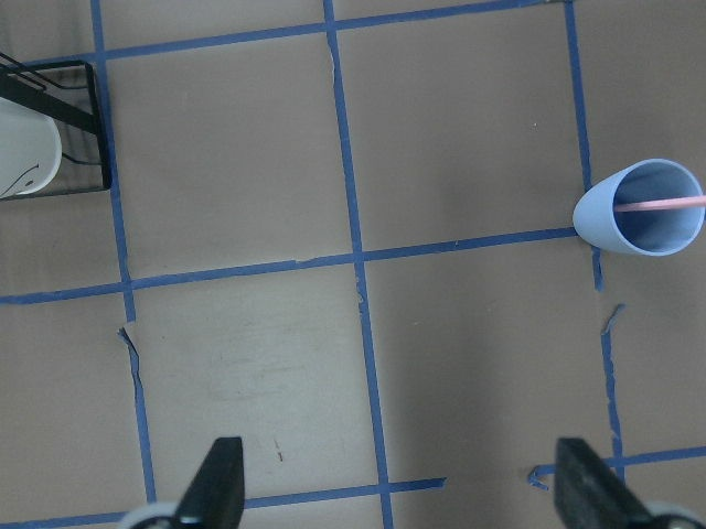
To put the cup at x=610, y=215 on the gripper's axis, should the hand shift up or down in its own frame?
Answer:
It's up.
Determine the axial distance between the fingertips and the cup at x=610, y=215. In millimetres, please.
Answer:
Approx. 270 millimetres.
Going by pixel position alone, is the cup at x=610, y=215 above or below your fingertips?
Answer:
In the camera image, the cup at x=610, y=215 is above the fingertips.
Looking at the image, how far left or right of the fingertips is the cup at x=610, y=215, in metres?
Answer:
Best guess: 0.19 metres right.
